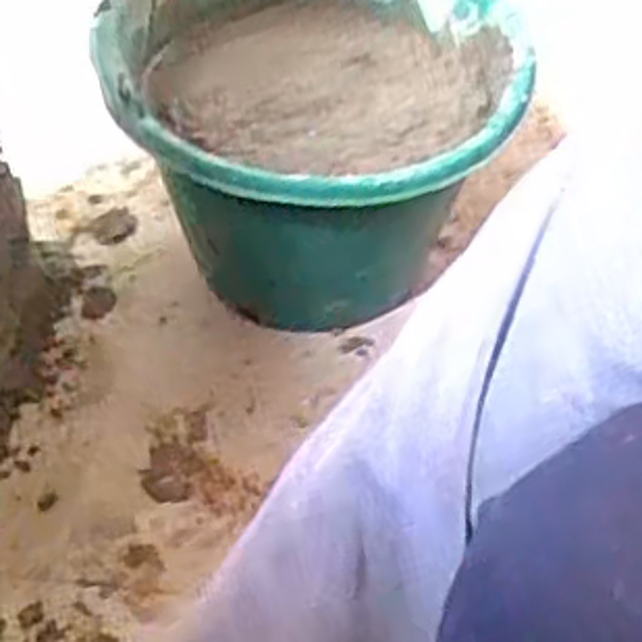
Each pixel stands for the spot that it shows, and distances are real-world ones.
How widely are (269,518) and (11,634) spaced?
1.091 feet

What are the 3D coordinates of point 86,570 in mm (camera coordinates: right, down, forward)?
(-137, 146, 679)

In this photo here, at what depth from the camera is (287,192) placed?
0.675 m

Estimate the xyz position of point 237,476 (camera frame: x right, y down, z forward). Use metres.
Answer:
(-0.052, 0.098, 0.732)

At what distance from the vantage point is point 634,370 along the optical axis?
0.921ft

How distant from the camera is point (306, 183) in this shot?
66.7 cm

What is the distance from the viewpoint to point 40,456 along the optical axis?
73.1 cm

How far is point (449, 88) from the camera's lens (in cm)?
76.6

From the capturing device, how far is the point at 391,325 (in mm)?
826

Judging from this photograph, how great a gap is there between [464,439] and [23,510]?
0.461 m

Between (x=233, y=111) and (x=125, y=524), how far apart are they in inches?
10.36

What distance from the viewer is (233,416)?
2.513ft

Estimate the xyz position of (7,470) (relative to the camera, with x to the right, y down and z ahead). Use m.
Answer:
(-0.192, 0.092, 0.718)

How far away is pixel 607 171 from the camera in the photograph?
113.4cm

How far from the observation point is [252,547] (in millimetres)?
379

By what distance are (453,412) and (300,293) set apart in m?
0.518

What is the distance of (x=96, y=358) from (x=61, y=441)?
7.5 cm

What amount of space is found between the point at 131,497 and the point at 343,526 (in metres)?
0.395
